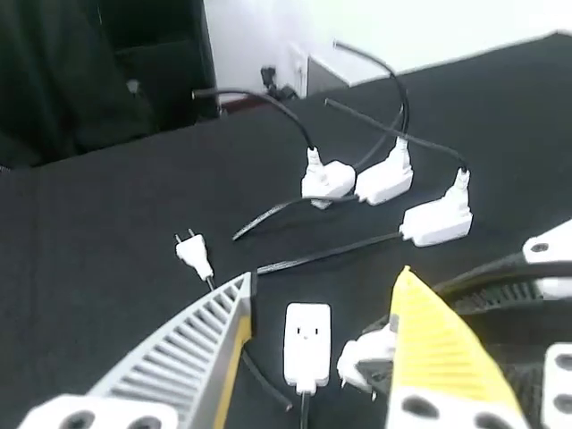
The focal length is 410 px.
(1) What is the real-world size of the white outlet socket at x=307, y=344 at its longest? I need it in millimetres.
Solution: approx. 56 millimetres
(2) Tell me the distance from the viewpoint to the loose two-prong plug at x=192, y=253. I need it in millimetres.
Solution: approx. 332 millimetres
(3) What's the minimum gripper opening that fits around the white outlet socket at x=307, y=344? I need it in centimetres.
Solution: approx. 3.1 centimetres
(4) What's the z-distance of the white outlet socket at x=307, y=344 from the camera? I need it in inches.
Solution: approx. 10.3 inches
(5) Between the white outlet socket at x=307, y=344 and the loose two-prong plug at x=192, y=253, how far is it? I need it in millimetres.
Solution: approx. 123 millimetres
